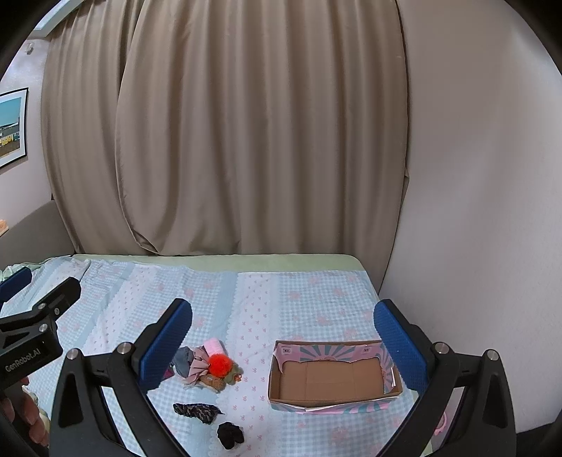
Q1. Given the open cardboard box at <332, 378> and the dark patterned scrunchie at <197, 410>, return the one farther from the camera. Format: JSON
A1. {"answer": "open cardboard box"}

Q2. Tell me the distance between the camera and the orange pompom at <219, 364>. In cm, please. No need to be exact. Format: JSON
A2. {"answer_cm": 50}

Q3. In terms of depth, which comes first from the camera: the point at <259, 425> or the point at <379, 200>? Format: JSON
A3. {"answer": "point at <259, 425>"}

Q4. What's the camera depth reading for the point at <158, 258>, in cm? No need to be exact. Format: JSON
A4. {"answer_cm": 101}

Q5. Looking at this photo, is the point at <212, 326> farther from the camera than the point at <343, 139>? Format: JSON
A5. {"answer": false}

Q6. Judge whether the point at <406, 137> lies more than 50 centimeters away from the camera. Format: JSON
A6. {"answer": true}

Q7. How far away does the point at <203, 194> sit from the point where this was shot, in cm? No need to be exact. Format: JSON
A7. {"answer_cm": 91}

